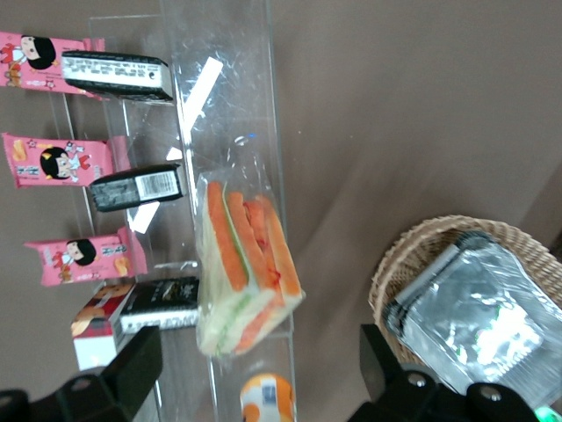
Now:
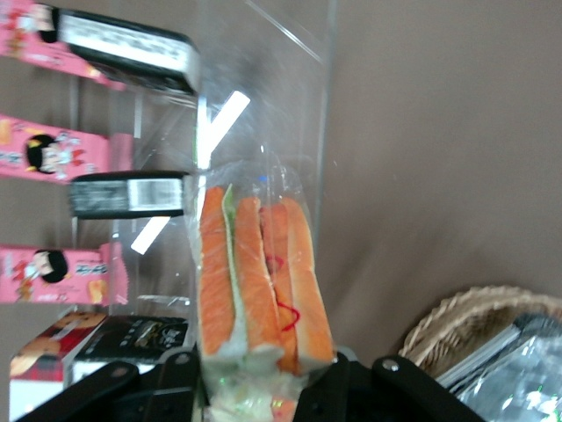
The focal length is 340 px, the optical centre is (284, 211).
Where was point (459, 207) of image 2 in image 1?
[408, 154]
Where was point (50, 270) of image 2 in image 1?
[81, 255]
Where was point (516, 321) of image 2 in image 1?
[456, 241]
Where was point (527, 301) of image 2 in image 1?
[464, 225]
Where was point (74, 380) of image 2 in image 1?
[123, 330]
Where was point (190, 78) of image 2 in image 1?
[166, 90]
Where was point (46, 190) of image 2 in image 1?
[64, 192]
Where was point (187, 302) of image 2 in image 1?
[195, 264]
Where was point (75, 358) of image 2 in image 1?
[121, 314]
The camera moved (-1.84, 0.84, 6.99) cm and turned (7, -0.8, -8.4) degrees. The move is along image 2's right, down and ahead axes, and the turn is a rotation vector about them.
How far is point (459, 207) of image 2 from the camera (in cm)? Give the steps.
Match in image 1: (408, 154)
Lens distortion: small
Corrected for the turn = (408, 154) rotated by (-7, 0.8, 8.4) degrees = (416, 215)
Disparity in x = 416 - 459 = -43 px
Pixels from centre = 416 - 284 = 132 px
Depth = (focal length · move right - pixels from centre · move ahead) / disparity = (340 · (-1.84) - 132 · 6.99) / (-43) = (-625.6 - 922.68) / (-43) = -1548.28 / (-43) = 36.0 cm
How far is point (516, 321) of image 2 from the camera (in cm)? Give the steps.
Match in image 1: (456, 241)
Lens distortion: small
Corrected for the turn = (456, 241) rotated by (-7, 0.8, 8.4) degrees = (457, 310)
Disparity in x = 457 - 516 = -59 px
Pixels from centre = 457 - 284 = 173 px
Depth = (focal length · move right - pixels from centre · move ahead) / disparity = (340 · (-1.84) - 173 · 6.99) / (-59) = (-625.6 - 1209.27) / (-59) = -1834.87 / (-59) = 31.1 cm
